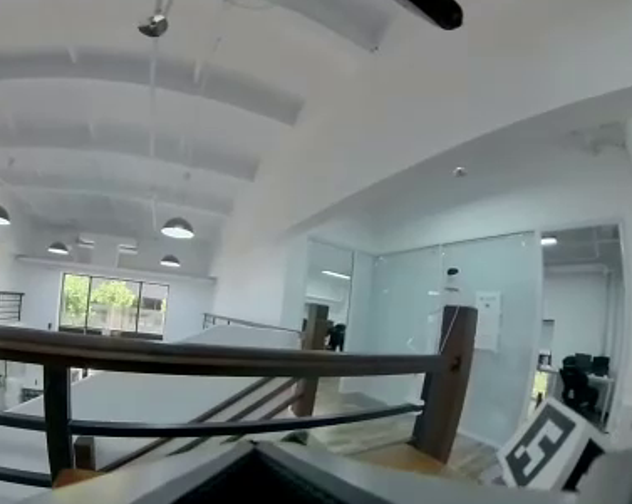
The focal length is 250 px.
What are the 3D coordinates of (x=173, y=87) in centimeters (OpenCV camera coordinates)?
(-161.5, -215.9, 271.7)

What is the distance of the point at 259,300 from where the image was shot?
417.9 cm

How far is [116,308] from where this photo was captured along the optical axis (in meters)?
4.63

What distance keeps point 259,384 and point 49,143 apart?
16.635 feet

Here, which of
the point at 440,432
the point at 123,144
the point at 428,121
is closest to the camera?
the point at 440,432

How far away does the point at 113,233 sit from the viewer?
510.0 cm

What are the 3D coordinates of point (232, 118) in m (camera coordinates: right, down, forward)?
(-1.106, -1.985, 3.478)

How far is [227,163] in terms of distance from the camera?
14.575 ft

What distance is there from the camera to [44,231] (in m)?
4.16

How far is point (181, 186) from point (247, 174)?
1.46 meters

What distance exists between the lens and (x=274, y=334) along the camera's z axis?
236.5 cm

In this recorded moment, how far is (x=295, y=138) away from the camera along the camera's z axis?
342.3cm

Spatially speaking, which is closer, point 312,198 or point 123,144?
point 312,198

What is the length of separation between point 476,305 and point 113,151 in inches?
229.92

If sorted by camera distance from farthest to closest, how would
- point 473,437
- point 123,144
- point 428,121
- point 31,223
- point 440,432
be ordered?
point 31,223
point 123,144
point 473,437
point 428,121
point 440,432

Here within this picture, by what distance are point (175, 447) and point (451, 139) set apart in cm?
319.9

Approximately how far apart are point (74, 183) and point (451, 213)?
671.4 centimetres

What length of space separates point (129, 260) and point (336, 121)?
535.6cm

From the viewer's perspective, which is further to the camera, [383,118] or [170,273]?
[170,273]

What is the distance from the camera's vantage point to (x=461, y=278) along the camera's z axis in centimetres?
330.8

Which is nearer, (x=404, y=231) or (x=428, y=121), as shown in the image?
(x=428, y=121)

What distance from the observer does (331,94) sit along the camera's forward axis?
2.83 metres

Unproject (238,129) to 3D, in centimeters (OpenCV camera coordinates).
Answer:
(-108.5, -191.1, 372.7)
